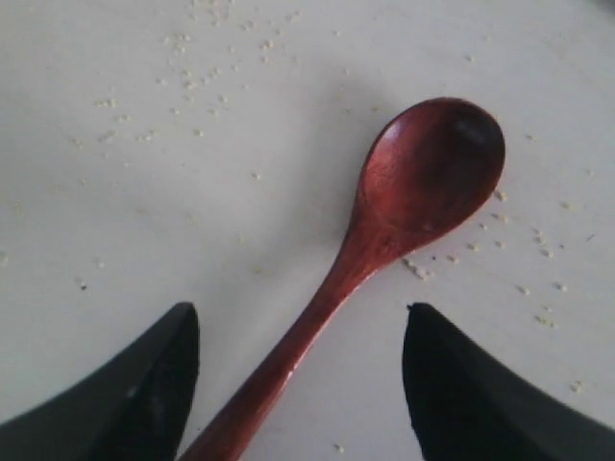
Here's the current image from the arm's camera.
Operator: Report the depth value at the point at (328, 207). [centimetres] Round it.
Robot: It's roughly 17 centimetres from the lens.
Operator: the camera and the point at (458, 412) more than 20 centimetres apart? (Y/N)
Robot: N.
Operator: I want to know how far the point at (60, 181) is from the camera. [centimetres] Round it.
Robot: Roughly 17 centimetres.
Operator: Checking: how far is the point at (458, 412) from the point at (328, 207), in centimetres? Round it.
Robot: Best guess: 9 centimetres.
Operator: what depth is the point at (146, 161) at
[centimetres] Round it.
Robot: 17 centimetres.
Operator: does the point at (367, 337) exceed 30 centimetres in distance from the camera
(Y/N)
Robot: N.
